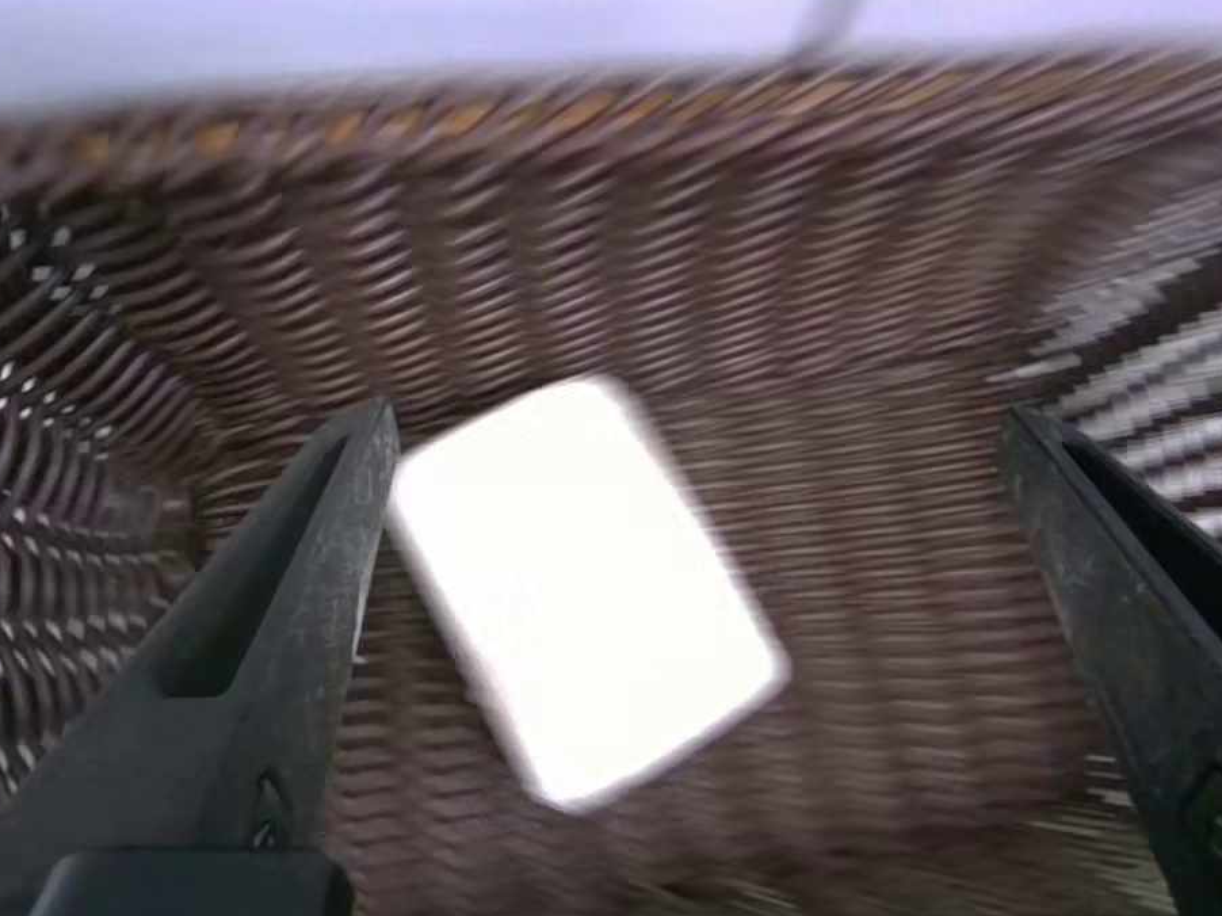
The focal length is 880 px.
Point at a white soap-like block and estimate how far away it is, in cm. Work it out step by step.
Pixel: (575, 590)
Edges: (481, 413), (678, 762)
Size in the image = √((678 - 481)² + (762 - 413)²) = 401 px
Actual size ≈ 9.1 cm
Depth = focal length × actual size / size in the image = 880 × 9.1 / 401 = 20.0 cm
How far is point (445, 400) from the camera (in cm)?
22.2
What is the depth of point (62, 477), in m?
0.187
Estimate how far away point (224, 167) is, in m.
0.140
